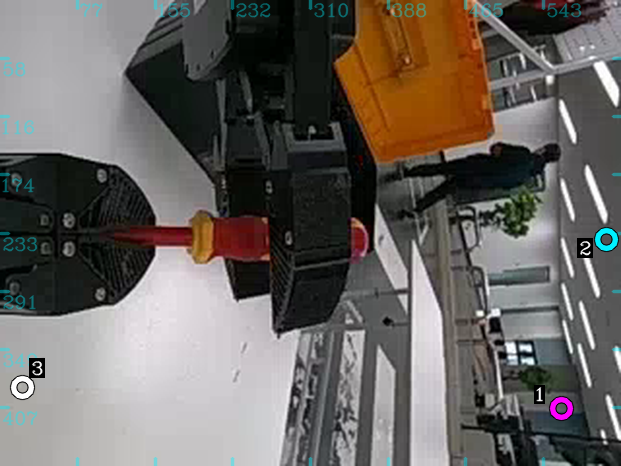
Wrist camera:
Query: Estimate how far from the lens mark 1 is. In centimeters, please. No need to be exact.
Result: 1041
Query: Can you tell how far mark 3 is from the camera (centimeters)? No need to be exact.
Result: 28
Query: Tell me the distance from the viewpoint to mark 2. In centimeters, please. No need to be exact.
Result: 723
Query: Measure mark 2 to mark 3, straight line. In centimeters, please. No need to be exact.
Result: 861
